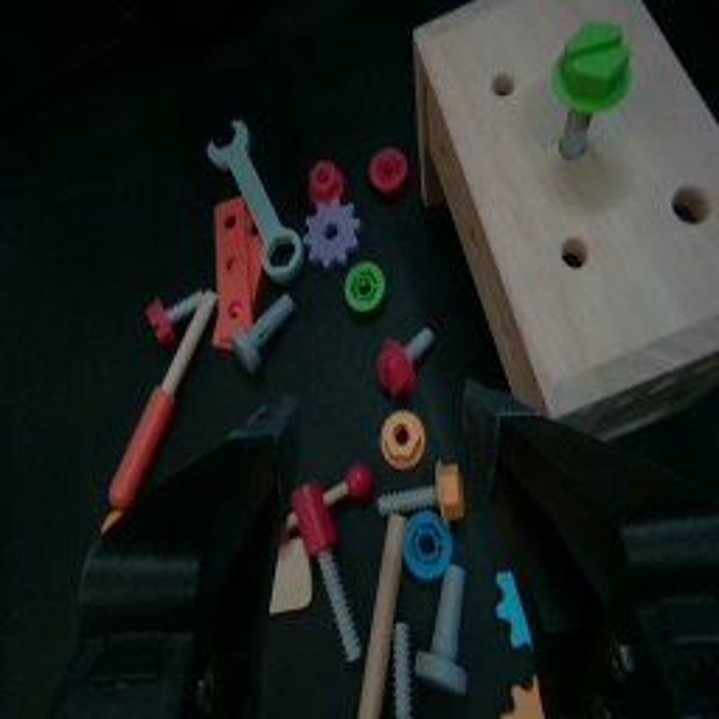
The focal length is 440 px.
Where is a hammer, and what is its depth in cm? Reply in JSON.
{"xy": [153, 422], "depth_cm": 33.9}
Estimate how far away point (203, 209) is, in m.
0.408
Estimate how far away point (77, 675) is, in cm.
6.7
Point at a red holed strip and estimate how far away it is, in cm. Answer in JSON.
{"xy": [231, 242], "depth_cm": 38.3}
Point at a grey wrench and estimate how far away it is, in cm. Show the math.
Location: (254, 198)
Opposite edges: (229, 145), (293, 276)
Size in pixels = sqrt((293 - 229)**2 + (276 - 145)**2) = 146 px
Physical size ~ 12.5 cm
Distance from the camera = focal length * physical size / size in pixels = 440 * 12.5 / 146 = 37.7 cm
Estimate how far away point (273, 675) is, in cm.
29.7
